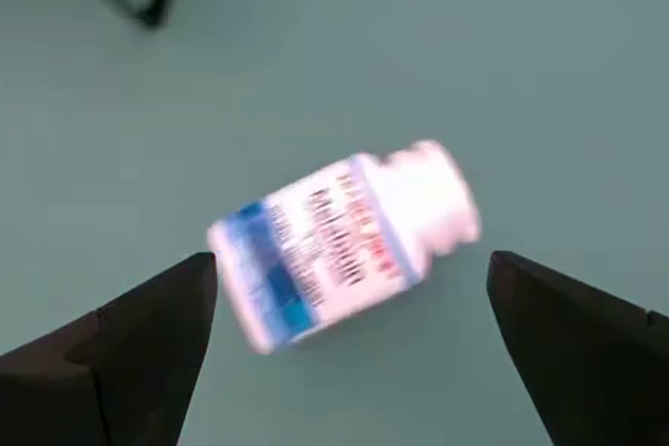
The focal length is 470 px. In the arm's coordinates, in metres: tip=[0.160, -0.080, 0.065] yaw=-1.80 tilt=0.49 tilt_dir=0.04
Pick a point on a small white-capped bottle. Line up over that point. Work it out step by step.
Small white-capped bottle: at (330, 245)
Spot straight below the gripper: (357, 259)
Error right in the image ≈ -0.009 m
Error up in the image ≈ 0.005 m
Image right, in the arm's axes = (cos(yaw), sin(yaw)) = (cos(-1.80), sin(-1.80)) = (-0.227, -0.974)
Image up, in the arm's axes = (-sin(yaw), cos(yaw)) = (0.974, -0.227)
Move = error right · image right + error up · image up = -0.009 · (-0.227, -0.974) + 0.005 · (0.974, -0.227) = (0.007, 0.008) m
Target = tip + move = (0.160, -0.080) + (0.007, 0.008) = (0.167, -0.072) m
Length of the move = √(0.007² + 0.008²) = 0.011 m
Lined up already (within 0.02 m)? 0.011 < 0.02, so yes
